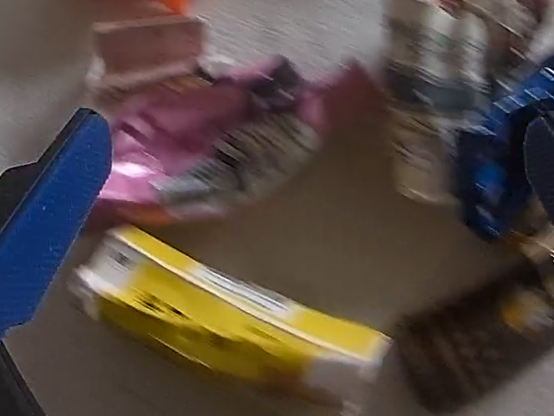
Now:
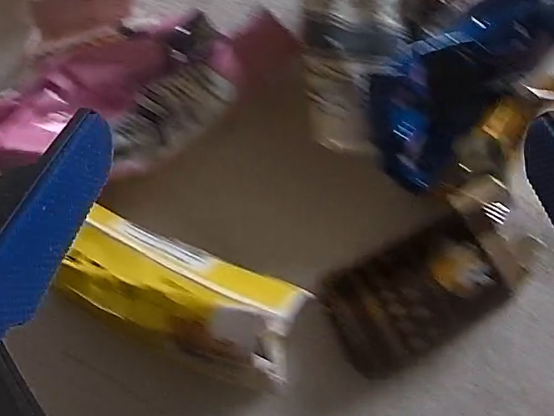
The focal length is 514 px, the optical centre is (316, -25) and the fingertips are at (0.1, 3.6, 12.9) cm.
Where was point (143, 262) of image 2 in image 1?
[225, 309]
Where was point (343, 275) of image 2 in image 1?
[418, 319]
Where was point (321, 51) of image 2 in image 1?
[409, 105]
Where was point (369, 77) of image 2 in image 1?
[457, 133]
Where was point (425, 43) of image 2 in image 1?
[509, 100]
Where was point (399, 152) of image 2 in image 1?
[478, 204]
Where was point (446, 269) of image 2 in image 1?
[516, 314]
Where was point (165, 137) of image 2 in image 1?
[243, 182]
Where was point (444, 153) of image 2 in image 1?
[518, 204]
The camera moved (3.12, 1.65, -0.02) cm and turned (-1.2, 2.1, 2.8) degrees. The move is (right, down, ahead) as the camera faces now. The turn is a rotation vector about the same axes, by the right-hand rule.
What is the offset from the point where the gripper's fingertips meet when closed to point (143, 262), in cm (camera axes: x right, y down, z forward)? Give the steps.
In image 1: (225, 309)
Lens distortion: too large to triangulate
Depth by eye ≈ 16.1 cm
Right of the camera ≈ -6.4 cm
Down from the camera ≈ 10.6 cm
Offset = (right, down, depth) − fingertips = (-6.4, 10.6, 16.1) − (0.1, 3.6, 12.9) = (-6.5, 7.0, 3.2) cm
Between the fingers? no
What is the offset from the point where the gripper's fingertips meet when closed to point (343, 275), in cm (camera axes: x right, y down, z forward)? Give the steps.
In image 1: (418, 319)
Lens distortion: too large to triangulate
Depth by eye ≈ 17.9 cm
Right of the camera ≈ 1.0 cm
Down from the camera ≈ 11.9 cm
Offset = (right, down, depth) − fingertips = (1.0, 11.9, 17.9) − (0.1, 3.6, 12.9) = (0.9, 8.3, 5.0) cm
Between the fingers? no
